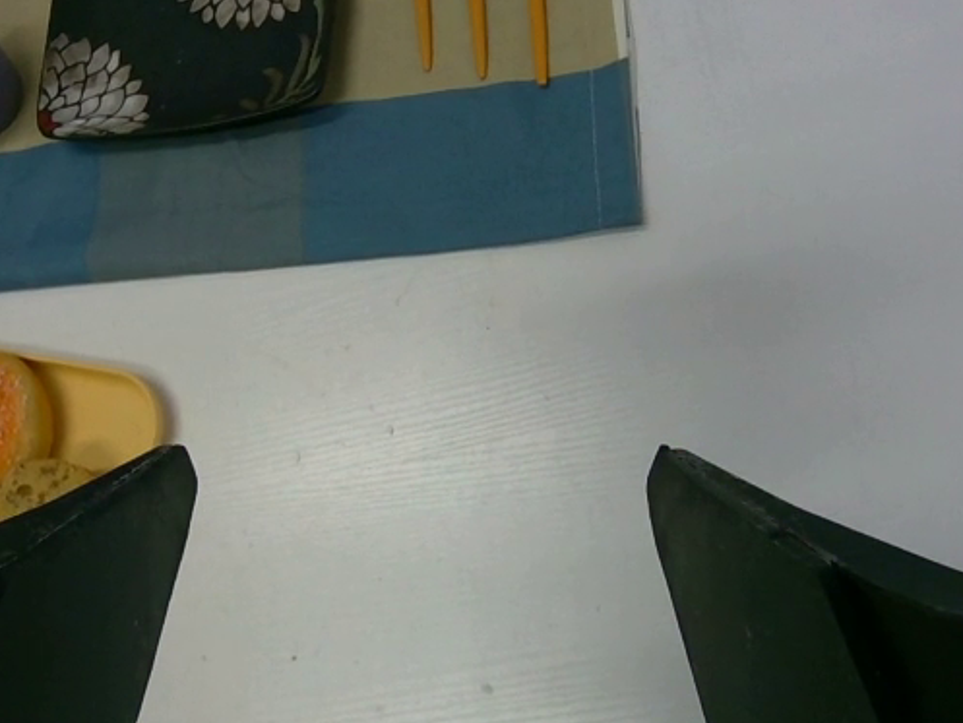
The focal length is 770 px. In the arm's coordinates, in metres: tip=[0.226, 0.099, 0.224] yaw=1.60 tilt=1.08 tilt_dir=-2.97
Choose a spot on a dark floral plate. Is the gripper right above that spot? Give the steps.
Dark floral plate: pixel (192, 0)
Where the gripper would land: (546, 495)
Gap right in the image ~ -0.205 m
Gap up in the image ~ 0.303 m
Image right, in the arm's axes = (cos(yaw), sin(yaw)) = (cos(1.60), sin(1.60)) = (-0.029, 1.000)
Image up, in the arm's axes = (-sin(yaw), cos(yaw)) = (-1.000, -0.029)
Move = gap right * image right + gap up * image up = -0.205 * (-0.029, 1.000) + 0.303 * (-1.000, -0.029) = (-0.297, -0.214) m
New position = tip + move = (0.226, 0.099) + (-0.297, -0.214) = (-0.071, -0.115) m
Distance to move = sqrt((-0.297)**2 + (-0.214)**2) = 0.366 m
Lined up (within 0.02 m)? 0.366 >= 0.02, so no
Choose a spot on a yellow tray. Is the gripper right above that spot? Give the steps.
Yellow tray: pixel (109, 417)
Where the gripper would land: (546, 495)
Gap right in the image ~ -0.243 m
Gap up in the image ~ 0.044 m
Image right, in the arm's axes = (cos(yaw), sin(yaw)) = (cos(1.60), sin(1.60)) = (-0.029, 1.000)
Image up, in the arm's axes = (-sin(yaw), cos(yaw)) = (-1.000, -0.029)
Move = gap right * image right + gap up * image up = -0.243 * (-0.029, 1.000) + 0.044 * (-1.000, -0.029) = (-0.037, -0.244) m
New position = tip + move = (0.226, 0.099) + (-0.037, -0.244) = (0.189, -0.145) m
Distance to move = sqrt((-0.037)**2 + (-0.244)**2) = 0.247 m
Lined up (within 0.02 m)? 0.247 >= 0.02, so no
